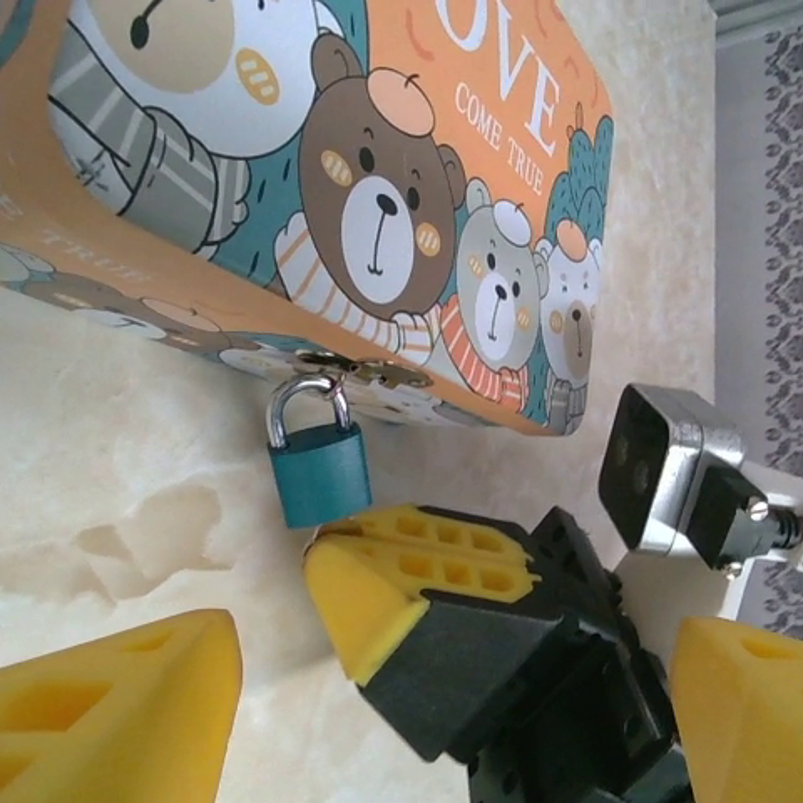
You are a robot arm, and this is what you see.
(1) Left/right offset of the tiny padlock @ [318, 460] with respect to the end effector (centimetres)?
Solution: left: 3.5 cm
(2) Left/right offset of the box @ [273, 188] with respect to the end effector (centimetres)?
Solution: left: 3.2 cm
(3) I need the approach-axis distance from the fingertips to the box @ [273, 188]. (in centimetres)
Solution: 4.8 cm
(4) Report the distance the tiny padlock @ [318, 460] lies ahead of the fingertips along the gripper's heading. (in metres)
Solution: 0.075 m
